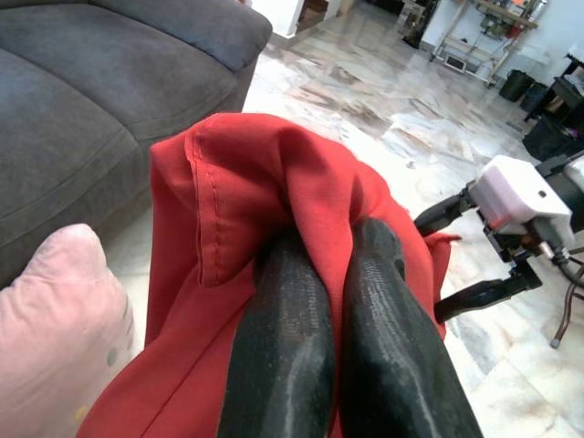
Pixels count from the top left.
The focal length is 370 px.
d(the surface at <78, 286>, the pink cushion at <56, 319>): 0.06m.
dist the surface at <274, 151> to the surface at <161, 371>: 0.07m.
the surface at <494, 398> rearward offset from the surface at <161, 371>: 0.97m.
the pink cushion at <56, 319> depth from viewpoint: 0.58m.
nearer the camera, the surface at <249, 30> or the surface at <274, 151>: The surface at <274, 151>.
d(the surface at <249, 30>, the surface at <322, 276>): 1.22m.
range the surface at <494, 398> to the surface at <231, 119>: 1.29m.
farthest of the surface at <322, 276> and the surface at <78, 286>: The surface at <78, 286>.
